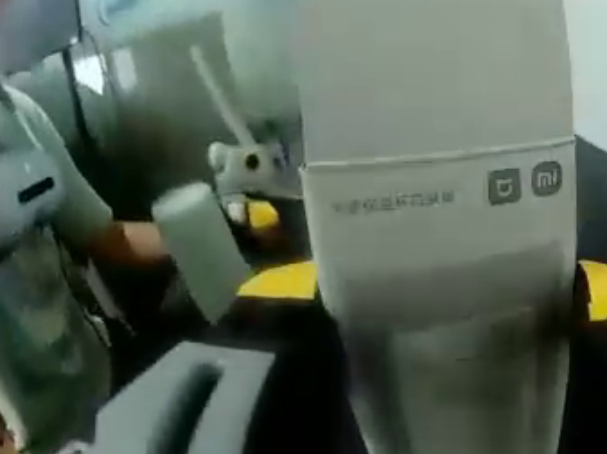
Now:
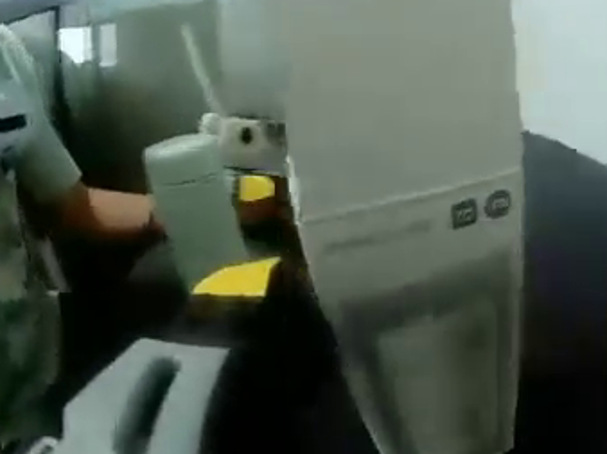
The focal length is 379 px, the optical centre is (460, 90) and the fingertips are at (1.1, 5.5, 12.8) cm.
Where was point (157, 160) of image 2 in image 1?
[165, 217]
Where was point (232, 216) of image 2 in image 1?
[240, 255]
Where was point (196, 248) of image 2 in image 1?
[212, 287]
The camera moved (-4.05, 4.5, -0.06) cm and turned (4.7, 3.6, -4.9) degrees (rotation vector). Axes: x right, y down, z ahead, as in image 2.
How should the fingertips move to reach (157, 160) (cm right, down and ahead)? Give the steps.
In image 1: (165, 217)
Lens distortion: too large to triangulate
Estimated depth ≈ 18.3 cm
Right of the camera ≈ -19.5 cm
Down from the camera ≈ 4.5 cm
From the fingertips = (right, down, depth) - fingertips = (-19.5, 4.5, 18.3) - (1.1, 5.5, 12.8) = (-20.6, -1.0, 5.5) cm
Between the fingers? no
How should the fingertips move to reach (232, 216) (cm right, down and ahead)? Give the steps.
In image 1: (240, 255)
Lens distortion: too large to triangulate
Estimated depth ≈ 22.2 cm
Right of the camera ≈ -16.1 cm
Down from the camera ≈ 8.9 cm
From the fingertips = (right, down, depth) - fingertips = (-16.1, 8.9, 22.2) - (1.1, 5.5, 12.8) = (-17.2, 3.4, 9.4) cm
Between the fingers? no
